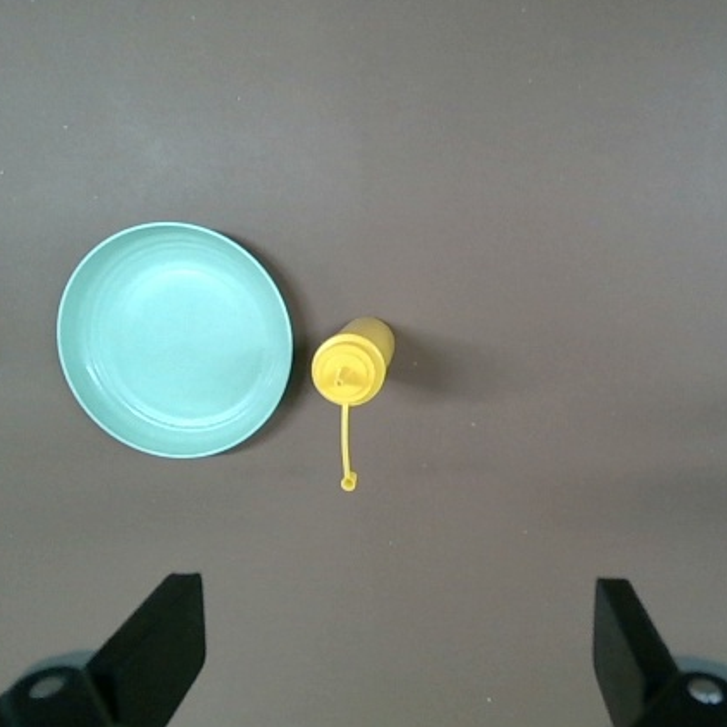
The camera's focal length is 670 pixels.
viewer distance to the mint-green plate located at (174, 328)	22.4 inches
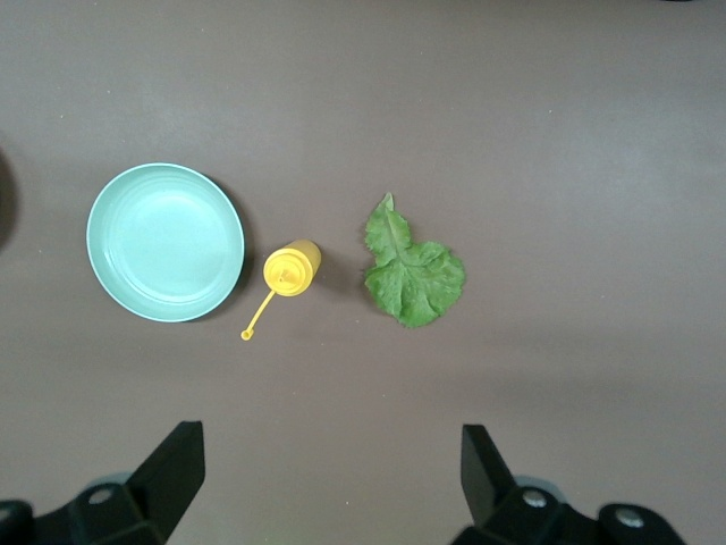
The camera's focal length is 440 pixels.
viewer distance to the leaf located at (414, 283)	22.1 inches
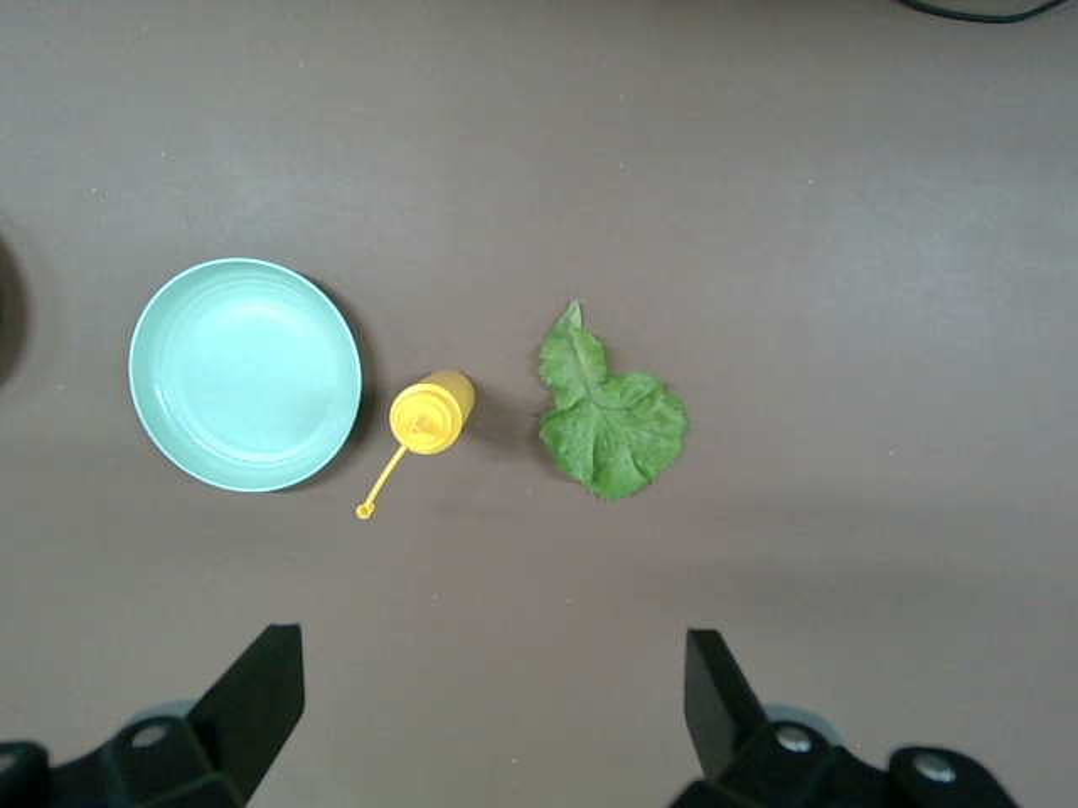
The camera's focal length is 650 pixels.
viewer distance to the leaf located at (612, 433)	22.2 inches
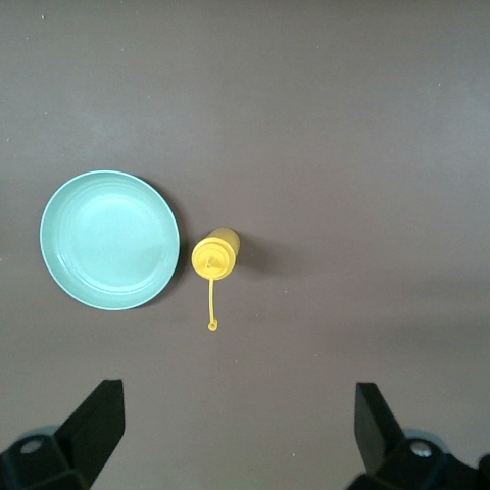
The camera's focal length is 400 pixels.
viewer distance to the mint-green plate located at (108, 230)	22.4 inches
